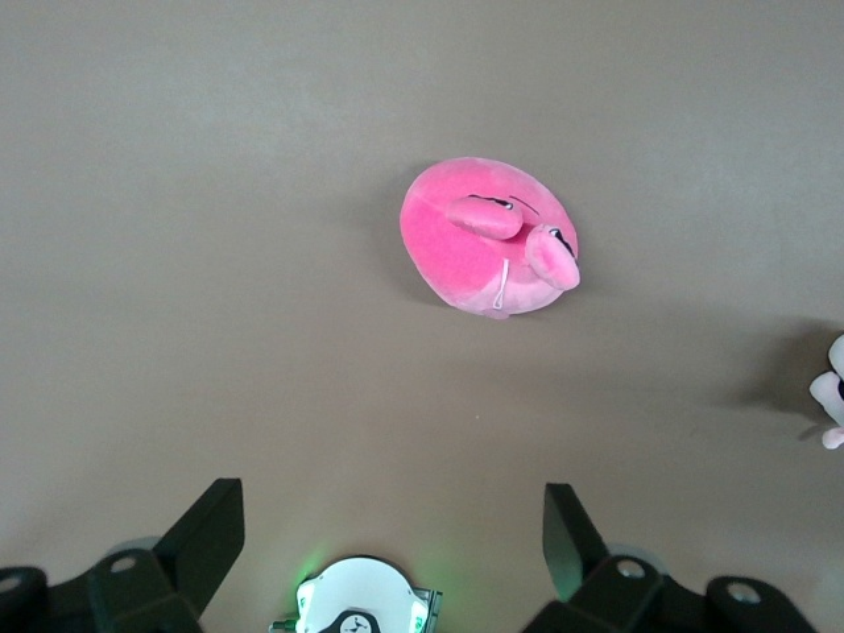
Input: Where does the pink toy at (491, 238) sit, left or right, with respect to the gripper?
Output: Right.
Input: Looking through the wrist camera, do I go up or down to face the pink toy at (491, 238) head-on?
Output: Up.
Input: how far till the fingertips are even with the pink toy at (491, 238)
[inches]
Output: About 11.2 in.
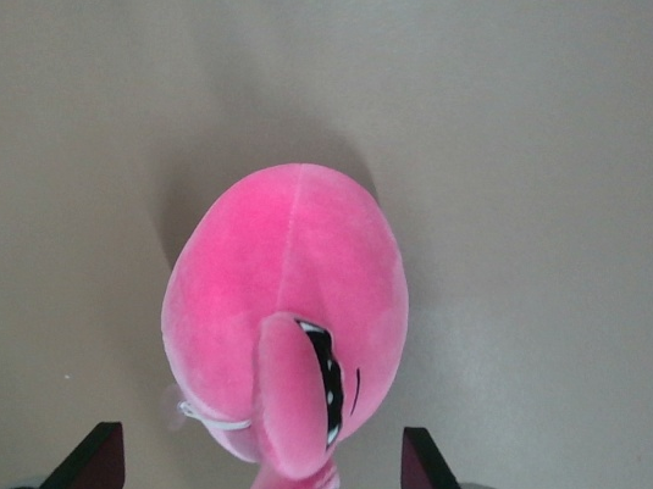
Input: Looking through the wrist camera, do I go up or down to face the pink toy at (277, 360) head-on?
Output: Up.
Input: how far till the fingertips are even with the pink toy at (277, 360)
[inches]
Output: About 0.2 in.
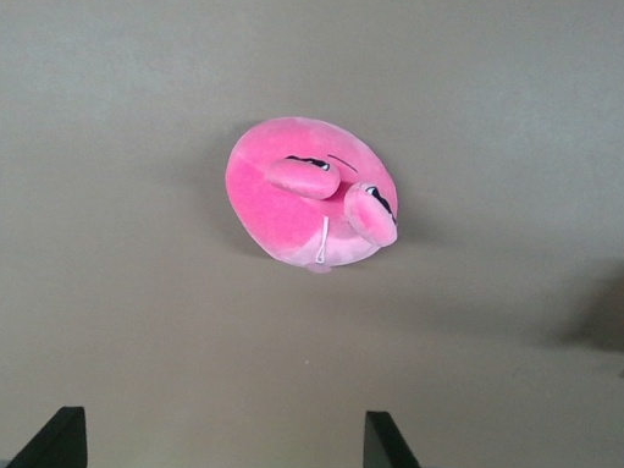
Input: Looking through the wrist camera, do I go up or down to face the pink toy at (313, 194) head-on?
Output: Up.
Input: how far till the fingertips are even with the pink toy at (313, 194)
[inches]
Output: About 9.1 in.
